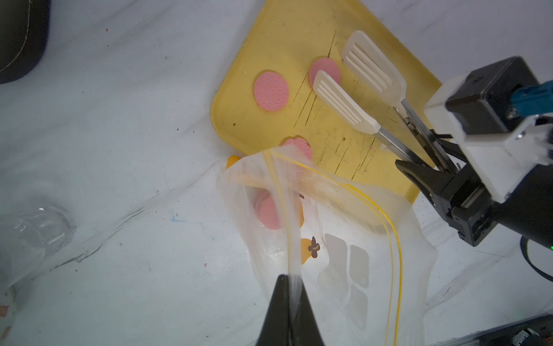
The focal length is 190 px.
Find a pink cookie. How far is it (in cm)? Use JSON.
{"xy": [271, 92], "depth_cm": 23.0}
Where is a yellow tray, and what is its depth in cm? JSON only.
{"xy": [298, 31], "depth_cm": 22.9}
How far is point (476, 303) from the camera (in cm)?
37.7
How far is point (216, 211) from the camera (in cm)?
24.5
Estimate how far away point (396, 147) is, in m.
0.21
